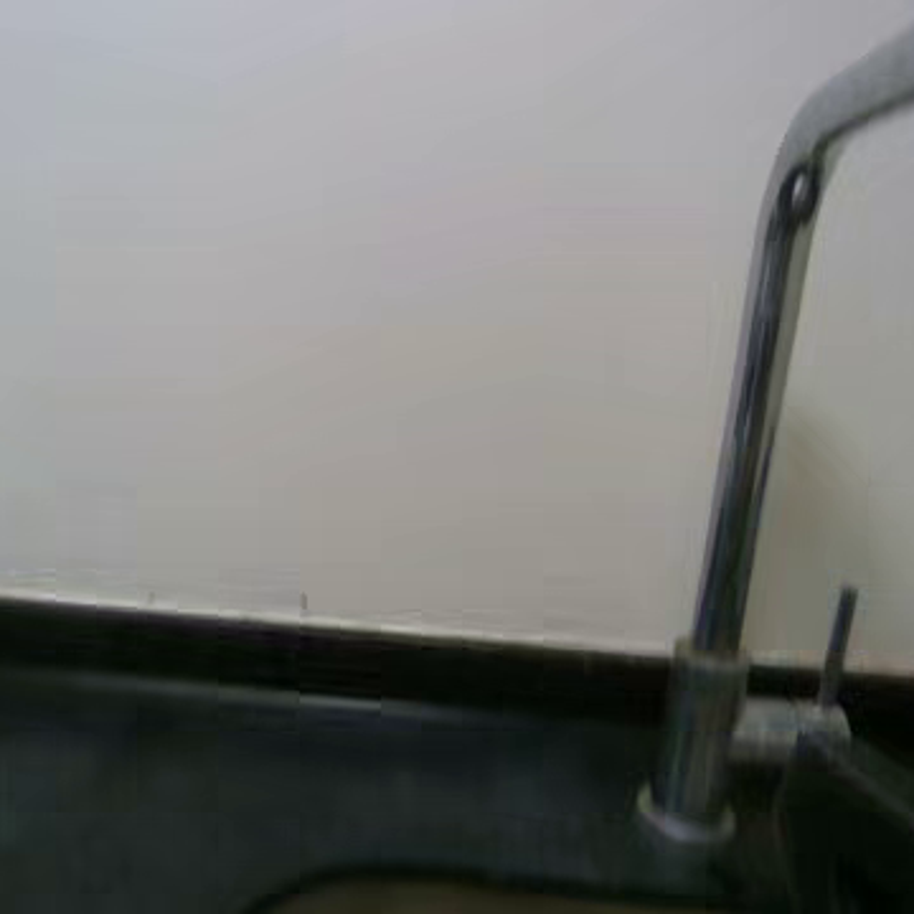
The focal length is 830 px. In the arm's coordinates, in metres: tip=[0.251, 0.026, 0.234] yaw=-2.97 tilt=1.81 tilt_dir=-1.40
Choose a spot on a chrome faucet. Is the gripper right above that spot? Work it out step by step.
Chrome faucet: pixel (742, 509)
Spot straight below the gripper: below the picture
Offset right in the picture ~ 0.164 m
Offset up in the picture ~ 0.286 m
Picture right, in the arm's axes = (cos(yaw), sin(yaw)) = (cos(-2.97), sin(-2.97)) = (-0.985, -0.171)
Picture up, in the arm's axes = (-sin(yaw), cos(yaw)) = (0.171, -0.985)
Move = offset right * picture right + offset up * picture up = 0.164 * (-0.985, -0.171) + 0.286 * (0.171, -0.985) = (-0.113, -0.310) m
Target = tip + move = (0.251, 0.026) + (-0.113, -0.310) = (0.138, -0.284) m
Distance to move = sqrt((-0.113)**2 + (-0.310)**2) = 0.330 m
Lined up (within 0.02 m)? 0.330 >= 0.02, so no
